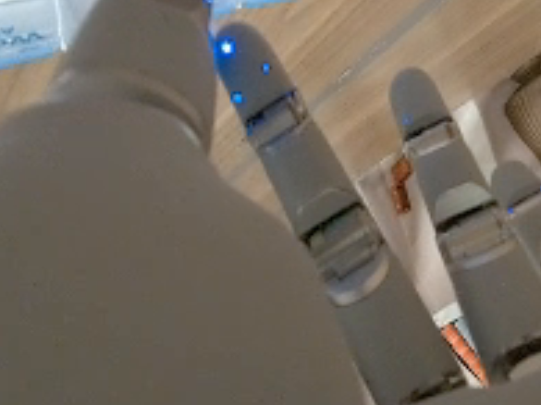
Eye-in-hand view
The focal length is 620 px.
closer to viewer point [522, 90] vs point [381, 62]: point [381, 62]
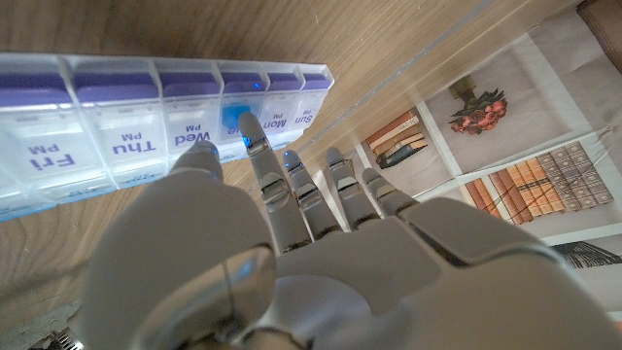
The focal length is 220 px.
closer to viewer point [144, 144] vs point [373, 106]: point [144, 144]
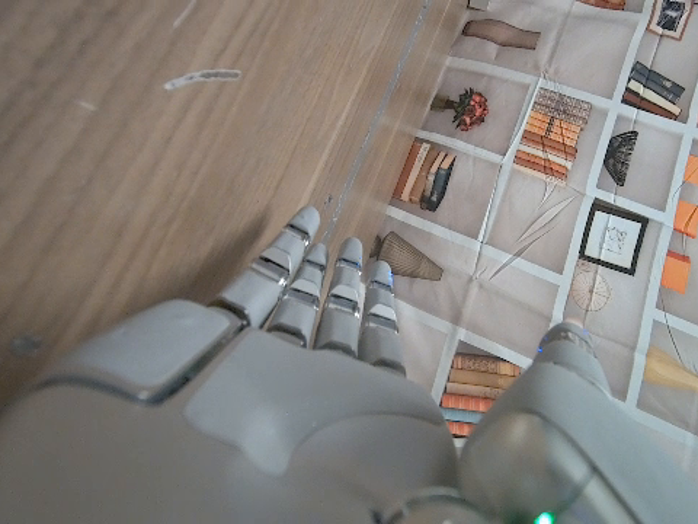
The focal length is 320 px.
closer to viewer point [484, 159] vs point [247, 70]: point [247, 70]
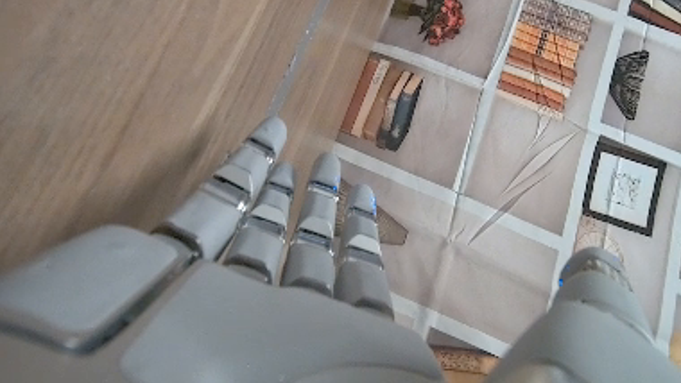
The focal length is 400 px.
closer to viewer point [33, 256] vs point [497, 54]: point [33, 256]
